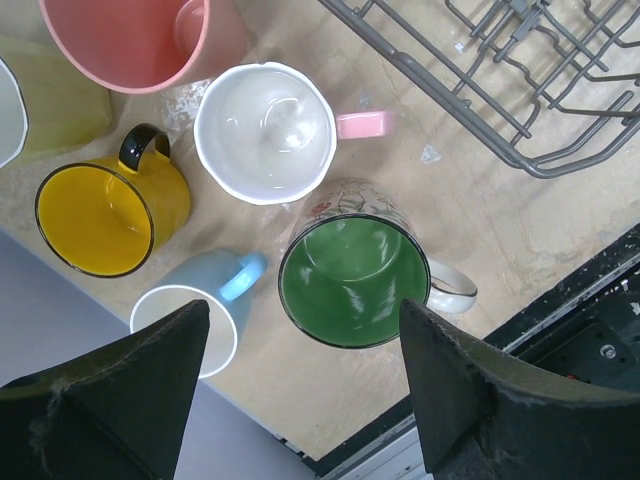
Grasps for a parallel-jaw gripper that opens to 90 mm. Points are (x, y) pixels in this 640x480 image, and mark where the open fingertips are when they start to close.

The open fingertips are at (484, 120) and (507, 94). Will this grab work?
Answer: Yes

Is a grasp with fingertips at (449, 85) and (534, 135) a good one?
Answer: No

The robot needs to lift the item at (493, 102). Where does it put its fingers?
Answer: [[482, 121], [508, 92]]

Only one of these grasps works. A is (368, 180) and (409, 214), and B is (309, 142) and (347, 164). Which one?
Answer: B

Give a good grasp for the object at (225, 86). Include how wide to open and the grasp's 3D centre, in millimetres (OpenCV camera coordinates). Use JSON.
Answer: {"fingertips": [[205, 188], [262, 144]], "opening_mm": 52, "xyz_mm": [-62, -52, 264]}

